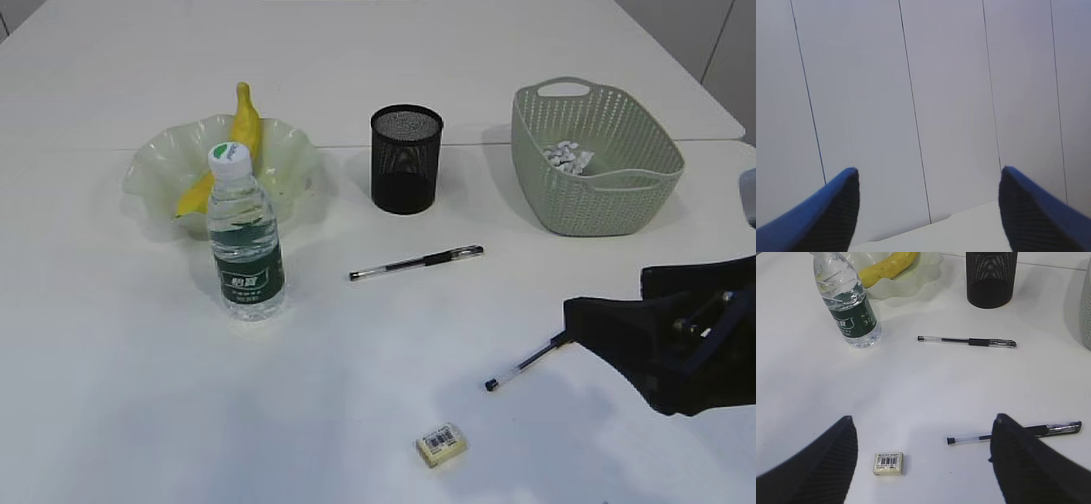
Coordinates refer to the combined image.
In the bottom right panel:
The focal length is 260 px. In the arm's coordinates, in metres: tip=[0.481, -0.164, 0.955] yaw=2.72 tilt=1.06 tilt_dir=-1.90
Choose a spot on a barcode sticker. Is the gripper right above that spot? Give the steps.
Barcode sticker: at (888, 463)
Where the gripper would land: (950, 495)
Error right in the image ≈ -0.066 m
Error up in the image ≈ 0.033 m
Image right, in the arm's axes = (cos(yaw), sin(yaw)) = (cos(2.72), sin(2.72)) = (-0.912, 0.409)
Image up, in the arm's axes = (-sin(yaw), cos(yaw)) = (-0.409, -0.912)
Move = error right × image right + error up × image up = -0.066 × (-0.912, 0.409) + 0.033 × (-0.409, -0.912) = (0.047, -0.057) m
Target = tip + move = (0.481, -0.164) + (0.047, -0.057) = (0.528, -0.221) m
Length of the move = √(0.047² + (-0.057)²) = 0.074 m
Lined up (within 0.02 m)? 0.074 ≥ 0.02, so no
